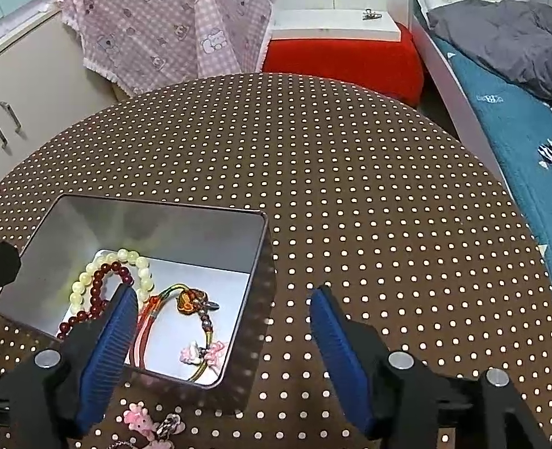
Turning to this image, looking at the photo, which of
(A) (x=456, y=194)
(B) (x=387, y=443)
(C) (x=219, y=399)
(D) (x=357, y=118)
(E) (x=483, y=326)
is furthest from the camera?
(D) (x=357, y=118)

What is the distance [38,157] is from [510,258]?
488 mm

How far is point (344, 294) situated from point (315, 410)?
7.6cm

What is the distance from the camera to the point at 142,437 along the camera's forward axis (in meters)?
0.17

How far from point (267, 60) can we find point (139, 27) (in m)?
0.58

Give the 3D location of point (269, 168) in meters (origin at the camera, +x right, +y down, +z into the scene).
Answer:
(-0.006, -0.048, 0.298)

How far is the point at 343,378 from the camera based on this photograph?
8.5 centimetres

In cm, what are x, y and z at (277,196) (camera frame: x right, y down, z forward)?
(0.1, -2.2, 27.7)

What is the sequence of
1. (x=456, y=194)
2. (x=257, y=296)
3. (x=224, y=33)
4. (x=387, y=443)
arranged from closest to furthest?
(x=387, y=443) → (x=257, y=296) → (x=456, y=194) → (x=224, y=33)

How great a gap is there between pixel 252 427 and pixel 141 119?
1.094ft

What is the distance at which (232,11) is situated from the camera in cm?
98.8

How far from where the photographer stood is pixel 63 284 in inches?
8.36

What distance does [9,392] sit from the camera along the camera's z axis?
55 mm

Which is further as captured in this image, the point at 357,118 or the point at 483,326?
the point at 357,118

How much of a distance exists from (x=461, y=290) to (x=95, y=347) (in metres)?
0.22

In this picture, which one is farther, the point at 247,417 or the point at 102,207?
the point at 102,207

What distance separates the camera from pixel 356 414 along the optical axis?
7.4 centimetres

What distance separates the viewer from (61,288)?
0.686 feet

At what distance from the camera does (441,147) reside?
0.980ft

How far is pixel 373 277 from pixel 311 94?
0.22 m

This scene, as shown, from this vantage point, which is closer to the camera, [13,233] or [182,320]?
[182,320]

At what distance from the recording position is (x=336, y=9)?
4.678 feet

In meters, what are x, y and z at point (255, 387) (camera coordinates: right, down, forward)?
(-0.009, 0.094, 0.186)
